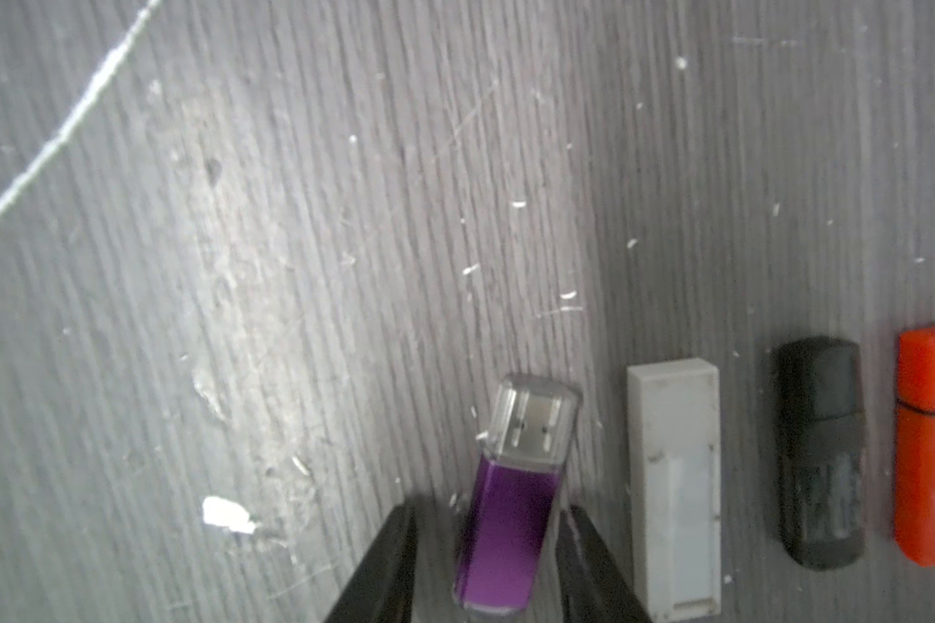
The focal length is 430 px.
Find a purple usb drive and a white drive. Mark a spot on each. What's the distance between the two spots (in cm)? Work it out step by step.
Purple usb drive: at (505, 531), depth ~ 9.1 cm
White drive: at (678, 490), depth ~ 9.3 cm
Offset in the image plane ~ 3.8 cm
Depth offset = 9.3 - 9.1 = 0.2 cm
Distance = sqrt(offset in the image plane**2 + depth offset**2) = sqrt(3.8**2 + 0.2**2) = 3.8 cm
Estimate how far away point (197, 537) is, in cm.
9.1
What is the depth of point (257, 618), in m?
0.095
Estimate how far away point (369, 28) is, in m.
0.081
